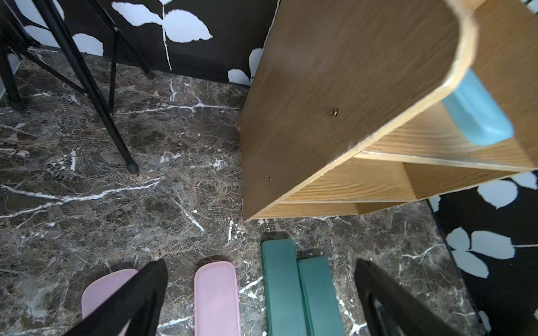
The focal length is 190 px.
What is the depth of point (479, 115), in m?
0.201
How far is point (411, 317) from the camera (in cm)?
6.3
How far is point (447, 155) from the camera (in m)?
0.185
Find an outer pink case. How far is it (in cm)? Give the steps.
Position in the image: (215, 282)
Endpoints: (194, 298), (238, 298)
Apparent span = 238 - 194 = 44 px
Physical span ≈ 7.5 cm
Depth = focal length × physical span / apparent span = 190 × 7.5 / 44 = 32.4 cm
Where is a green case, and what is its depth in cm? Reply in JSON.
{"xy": [284, 312], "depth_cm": 34.7}
